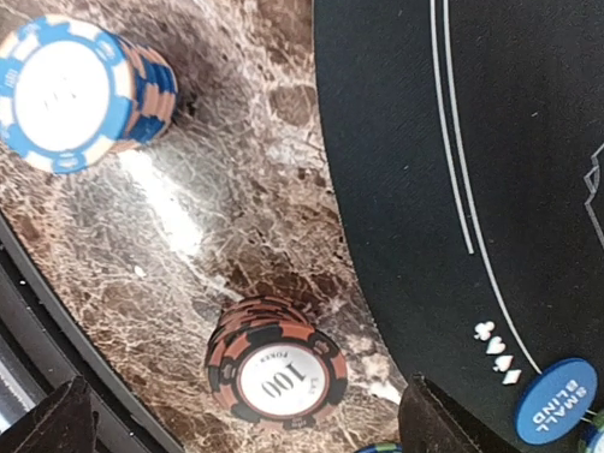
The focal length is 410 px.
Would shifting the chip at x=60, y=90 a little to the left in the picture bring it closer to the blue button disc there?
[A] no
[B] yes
[A]

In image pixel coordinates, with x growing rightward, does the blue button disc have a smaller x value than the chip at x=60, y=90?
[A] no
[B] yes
[A]

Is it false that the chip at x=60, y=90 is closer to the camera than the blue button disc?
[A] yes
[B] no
[B]

